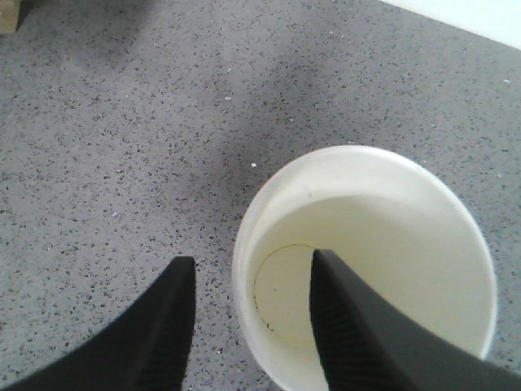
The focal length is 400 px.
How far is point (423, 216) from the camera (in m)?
0.159
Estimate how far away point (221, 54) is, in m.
0.330
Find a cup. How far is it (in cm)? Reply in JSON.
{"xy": [359, 201], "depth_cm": 17.4}
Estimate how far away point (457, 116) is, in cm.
32.2
